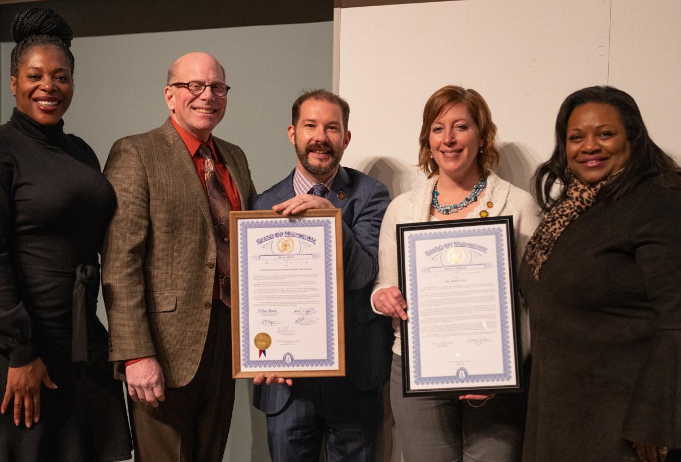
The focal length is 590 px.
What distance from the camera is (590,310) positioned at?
1.67 metres

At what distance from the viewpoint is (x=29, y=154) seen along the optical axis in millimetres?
1803

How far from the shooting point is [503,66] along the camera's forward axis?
2465 millimetres

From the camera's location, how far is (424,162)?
217cm

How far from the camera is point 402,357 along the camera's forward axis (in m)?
1.86

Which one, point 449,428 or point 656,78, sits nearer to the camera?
point 449,428

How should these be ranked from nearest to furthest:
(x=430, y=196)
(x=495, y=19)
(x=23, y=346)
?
(x=23, y=346), (x=430, y=196), (x=495, y=19)

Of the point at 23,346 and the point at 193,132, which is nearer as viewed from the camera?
the point at 23,346

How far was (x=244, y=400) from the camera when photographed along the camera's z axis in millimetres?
3004

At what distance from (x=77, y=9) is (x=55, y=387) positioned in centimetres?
228

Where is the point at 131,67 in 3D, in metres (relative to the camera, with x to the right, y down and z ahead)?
(-1.13, -0.88, 3.16)

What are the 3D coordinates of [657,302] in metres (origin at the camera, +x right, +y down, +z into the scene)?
(0.80, 0.18, 1.55)

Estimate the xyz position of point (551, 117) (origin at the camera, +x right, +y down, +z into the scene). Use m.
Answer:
(0.84, -0.46, 2.42)

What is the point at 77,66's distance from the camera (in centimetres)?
326

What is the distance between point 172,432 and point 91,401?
29 cm

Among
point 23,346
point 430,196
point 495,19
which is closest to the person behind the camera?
point 23,346

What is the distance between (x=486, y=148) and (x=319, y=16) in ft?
4.12

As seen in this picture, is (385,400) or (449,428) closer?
(449,428)

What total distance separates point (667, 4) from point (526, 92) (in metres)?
0.58

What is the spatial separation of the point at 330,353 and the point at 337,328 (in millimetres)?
83

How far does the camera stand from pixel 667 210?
1555 millimetres

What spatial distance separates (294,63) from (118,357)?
1683 millimetres

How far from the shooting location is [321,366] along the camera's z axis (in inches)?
76.1
